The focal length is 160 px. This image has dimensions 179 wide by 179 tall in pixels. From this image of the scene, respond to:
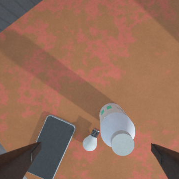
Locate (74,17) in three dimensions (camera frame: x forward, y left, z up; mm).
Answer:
(365, 33, 160)

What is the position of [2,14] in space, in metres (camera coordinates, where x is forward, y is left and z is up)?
(0.655, 0.343, 0.298)

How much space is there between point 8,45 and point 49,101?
0.519 feet

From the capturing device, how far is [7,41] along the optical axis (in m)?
0.376

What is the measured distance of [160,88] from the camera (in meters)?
0.368

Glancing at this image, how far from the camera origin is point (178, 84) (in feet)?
1.199

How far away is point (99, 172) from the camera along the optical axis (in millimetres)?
390

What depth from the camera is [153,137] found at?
1.238ft

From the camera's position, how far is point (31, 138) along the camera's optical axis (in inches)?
15.41

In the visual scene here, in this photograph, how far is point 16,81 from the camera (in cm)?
38.2

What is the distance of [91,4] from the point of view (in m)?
0.361

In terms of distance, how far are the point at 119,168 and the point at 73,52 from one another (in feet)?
0.965

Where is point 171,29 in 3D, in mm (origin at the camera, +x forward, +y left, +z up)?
(357, -181, 134)

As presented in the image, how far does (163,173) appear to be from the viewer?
0.383 metres
